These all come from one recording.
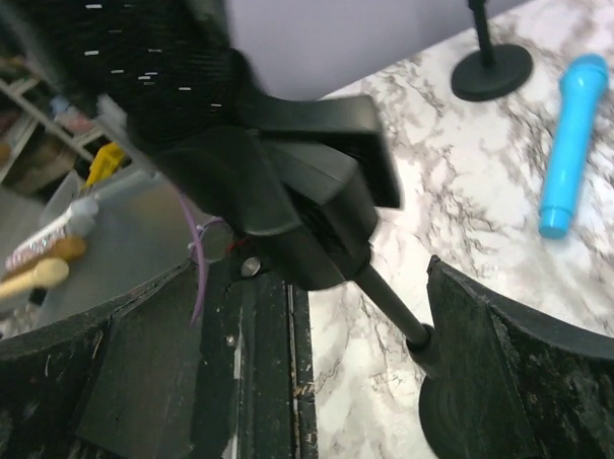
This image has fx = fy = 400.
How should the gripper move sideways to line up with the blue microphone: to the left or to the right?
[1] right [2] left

[1]

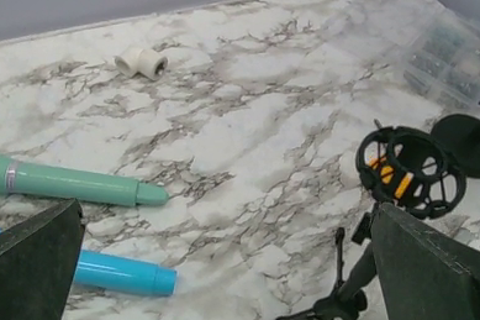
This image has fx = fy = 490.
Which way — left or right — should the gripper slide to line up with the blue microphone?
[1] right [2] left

[2]

